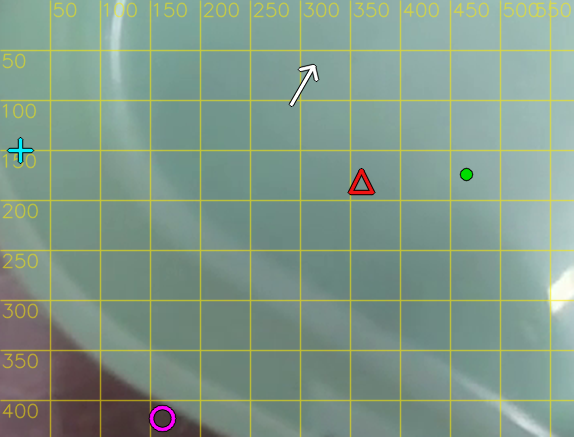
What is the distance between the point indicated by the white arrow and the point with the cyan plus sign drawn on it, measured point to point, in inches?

1.6

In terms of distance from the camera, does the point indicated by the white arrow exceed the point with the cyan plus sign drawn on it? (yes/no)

yes

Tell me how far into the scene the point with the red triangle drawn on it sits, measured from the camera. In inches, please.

3.5

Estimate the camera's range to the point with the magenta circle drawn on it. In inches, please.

3.9

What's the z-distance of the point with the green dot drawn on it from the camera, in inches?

3.5

